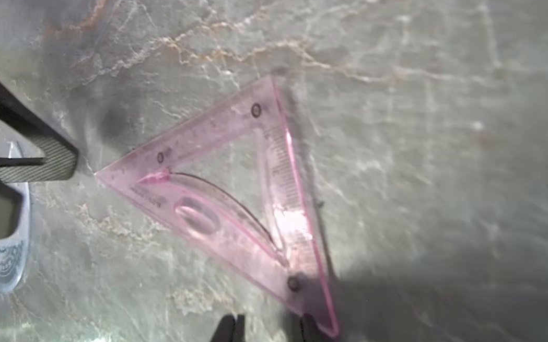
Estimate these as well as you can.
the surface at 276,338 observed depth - 4 inches
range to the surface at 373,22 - 3 inches
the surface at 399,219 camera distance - 3 inches
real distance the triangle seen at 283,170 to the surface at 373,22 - 2 inches
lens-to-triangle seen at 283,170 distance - 4 inches
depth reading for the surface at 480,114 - 3 inches
